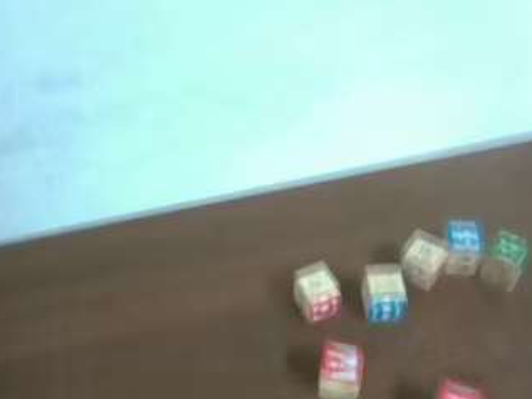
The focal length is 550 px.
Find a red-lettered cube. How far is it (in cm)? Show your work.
Pixel: (343, 356)
Endpoints: (320, 368), (361, 376)
Span in the image = sqrt((361 - 320)**2 + (376 - 368)**2) = 42 px
Physical span ~ 3.2 cm
Distance from the camera = focal length * physical span / span in the image = 550 * 3.2 / 42 = 41.9 cm
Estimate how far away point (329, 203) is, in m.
0.575
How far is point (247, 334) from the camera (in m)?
0.485
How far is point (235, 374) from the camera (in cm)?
46.2
